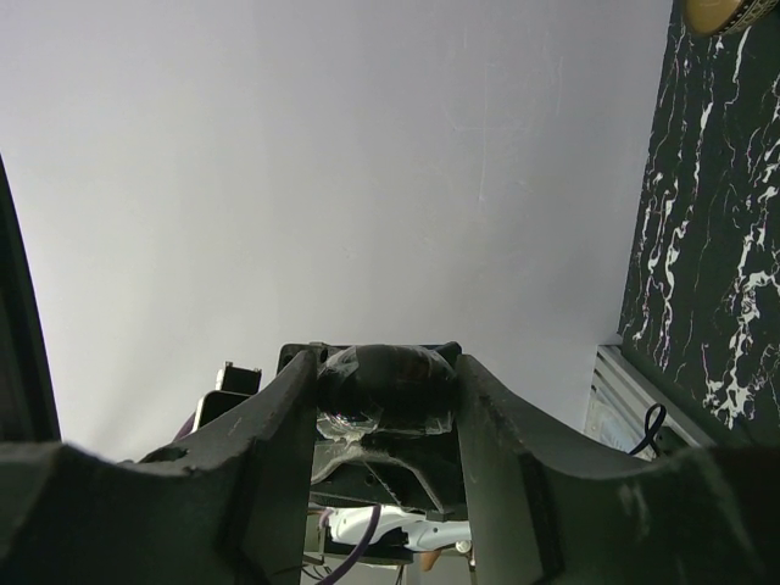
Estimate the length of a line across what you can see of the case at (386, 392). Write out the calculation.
Actual size ≈ 2.4 cm
Edges: (384, 345), (389, 433)
Apparent size = √((389 - 384)² + (433 - 345)²) = 88 px
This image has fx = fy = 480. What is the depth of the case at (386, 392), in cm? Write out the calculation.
Distance from the camera = focal length × actual size / apparent size = 480 × 2.4 / 88 = 13.1 cm
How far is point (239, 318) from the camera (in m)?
0.758
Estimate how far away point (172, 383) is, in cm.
79.7
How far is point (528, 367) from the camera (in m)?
0.782
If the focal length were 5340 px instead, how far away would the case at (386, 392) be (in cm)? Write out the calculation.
Distance from the camera = focal length × actual size / apparent size = 5340 × 2.4 / 88 = 145.6 cm
